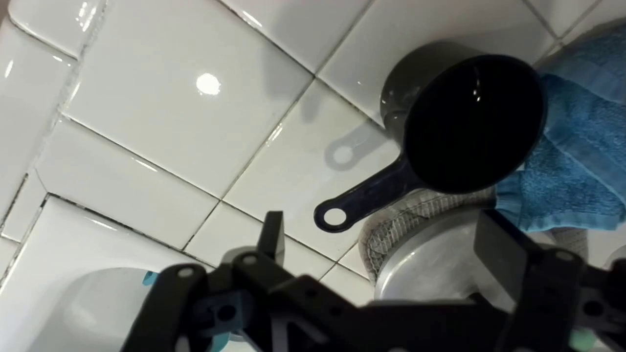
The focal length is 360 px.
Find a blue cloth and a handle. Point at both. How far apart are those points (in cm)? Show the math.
Blue cloth: pixel (566, 192), depth ≈ 23.6 cm
Handle: pixel (379, 191), depth ≈ 19.4 cm
Difference across the image ≈ 13.0 cm
Depth difference = 23.6 - 19.4 = 4.2 cm
Straight-line distance = √(difference across the image² + depth difference²) = √(13.0² + 4.2²) = 13.7 cm
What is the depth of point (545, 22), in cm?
22.0
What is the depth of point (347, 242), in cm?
29.0
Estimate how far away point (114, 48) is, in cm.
19.8
